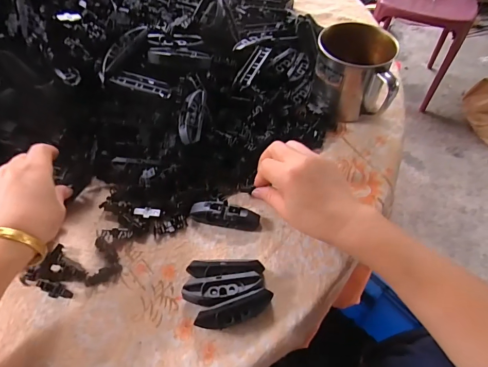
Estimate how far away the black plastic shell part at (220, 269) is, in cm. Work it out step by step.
Opposite edges: (186, 269), (264, 268)
Physical size ≈ 7.4 cm
Size in pixels = √((264 − 186)² + (269 − 268)²) = 78 px
Focal length ≈ 350 px
Distance from the camera = focal length × physical size ÷ size in pixels = 350 × 7.4 ÷ 78 = 33.2 cm
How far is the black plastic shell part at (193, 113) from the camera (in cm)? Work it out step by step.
Opposite edges: (198, 89), (187, 144)
Physical size ≈ 6.3 cm
Size in pixels = √((198 − 187)² + (144 − 89)²) = 56 px
Distance from the camera = focal length × physical size ÷ size in pixels = 350 × 6.3 ÷ 56 = 39.4 cm
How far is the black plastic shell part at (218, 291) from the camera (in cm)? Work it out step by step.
Opposite edges: (181, 294), (264, 284)
Physical size ≈ 7.5 cm
Size in pixels = √((264 − 181)² + (294 − 284)²) = 84 px
Distance from the camera = focal length × physical size ÷ size in pixels = 350 × 7.5 ÷ 84 = 31.2 cm
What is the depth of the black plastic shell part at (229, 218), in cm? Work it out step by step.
Opposite edges: (190, 209), (260, 221)
Physical size ≈ 7.4 cm
Size in pixels = √((260 − 190)² + (221 − 209)²) = 71 px
Distance from the camera = focal length × physical size ÷ size in pixels = 350 × 7.4 ÷ 71 = 36.5 cm
